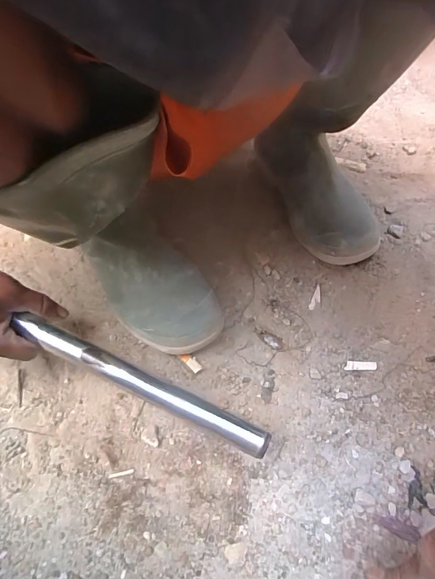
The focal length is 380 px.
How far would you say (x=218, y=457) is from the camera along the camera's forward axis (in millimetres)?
383

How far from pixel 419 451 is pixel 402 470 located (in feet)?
0.094

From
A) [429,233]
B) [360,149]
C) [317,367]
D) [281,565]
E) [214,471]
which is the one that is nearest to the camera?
[281,565]

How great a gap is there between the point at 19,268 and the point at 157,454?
12.33 inches

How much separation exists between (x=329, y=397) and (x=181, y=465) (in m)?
0.170

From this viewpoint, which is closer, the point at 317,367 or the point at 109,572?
the point at 109,572

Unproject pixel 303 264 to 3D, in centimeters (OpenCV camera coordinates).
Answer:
(11.4, -3.2, 50.1)

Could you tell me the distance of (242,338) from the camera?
45.2 cm

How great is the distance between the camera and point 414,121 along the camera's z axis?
64.5cm

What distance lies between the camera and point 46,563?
13.56 inches

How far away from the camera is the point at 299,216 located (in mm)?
500

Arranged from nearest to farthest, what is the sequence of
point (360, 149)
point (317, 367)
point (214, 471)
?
point (214, 471) < point (317, 367) < point (360, 149)

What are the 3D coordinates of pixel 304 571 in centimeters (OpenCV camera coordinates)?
(7.7, 24.9, 32.6)

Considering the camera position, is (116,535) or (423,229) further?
(423,229)

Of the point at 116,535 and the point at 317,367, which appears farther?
the point at 317,367

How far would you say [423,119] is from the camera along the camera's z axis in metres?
0.648

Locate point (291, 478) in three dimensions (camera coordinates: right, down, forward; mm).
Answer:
(74, 187, 368)

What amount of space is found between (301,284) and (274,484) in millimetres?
235

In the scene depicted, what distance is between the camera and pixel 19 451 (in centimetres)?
40.0

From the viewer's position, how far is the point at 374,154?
0.602 metres

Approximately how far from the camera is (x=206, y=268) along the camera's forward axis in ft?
1.690

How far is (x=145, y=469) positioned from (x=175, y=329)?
0.475 ft

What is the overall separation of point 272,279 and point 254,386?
14.4 centimetres
